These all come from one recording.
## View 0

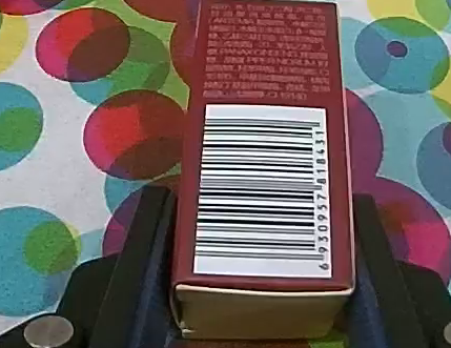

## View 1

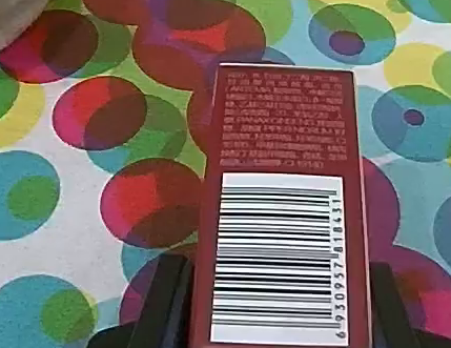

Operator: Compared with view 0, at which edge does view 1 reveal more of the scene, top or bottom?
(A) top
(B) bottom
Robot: A
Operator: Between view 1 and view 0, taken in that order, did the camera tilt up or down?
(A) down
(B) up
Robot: A
